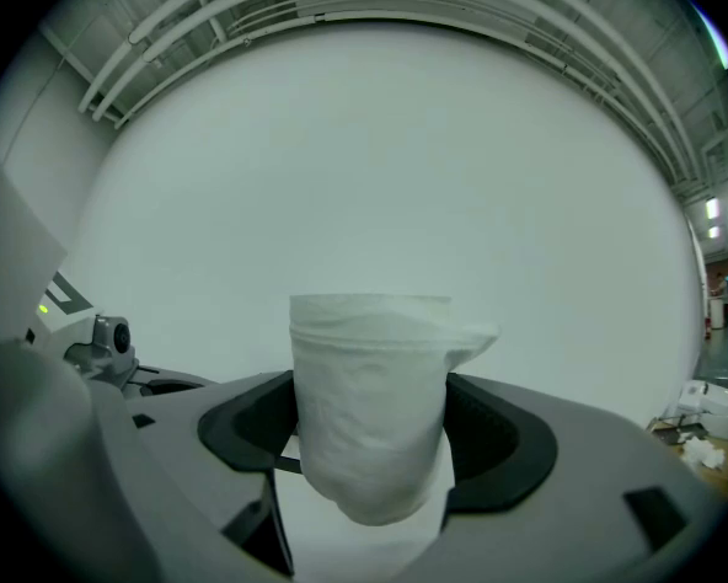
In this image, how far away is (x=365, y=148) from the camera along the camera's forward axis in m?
0.294

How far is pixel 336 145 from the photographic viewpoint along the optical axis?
0.977ft

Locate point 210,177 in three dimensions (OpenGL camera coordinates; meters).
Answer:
(-0.347, 0.251, -0.306)

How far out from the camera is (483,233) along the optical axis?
0.868 ft

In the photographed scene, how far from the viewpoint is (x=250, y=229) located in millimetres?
284

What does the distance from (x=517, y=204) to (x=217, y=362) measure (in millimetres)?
611

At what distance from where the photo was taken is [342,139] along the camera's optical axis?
299mm

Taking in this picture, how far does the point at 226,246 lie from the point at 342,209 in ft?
0.710

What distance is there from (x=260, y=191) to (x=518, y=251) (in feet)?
1.557

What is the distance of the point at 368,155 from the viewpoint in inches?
11.47

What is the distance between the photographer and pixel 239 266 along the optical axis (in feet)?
0.911

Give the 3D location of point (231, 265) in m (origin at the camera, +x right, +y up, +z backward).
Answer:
(-0.227, 0.043, -0.279)

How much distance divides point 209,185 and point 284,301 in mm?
333

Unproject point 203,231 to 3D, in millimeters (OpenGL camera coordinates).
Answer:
(-317, 114, -290)

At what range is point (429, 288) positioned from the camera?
26.0 centimetres

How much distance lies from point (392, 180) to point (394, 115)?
7.69 inches

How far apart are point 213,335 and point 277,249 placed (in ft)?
0.618

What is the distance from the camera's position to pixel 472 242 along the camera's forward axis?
26.4cm
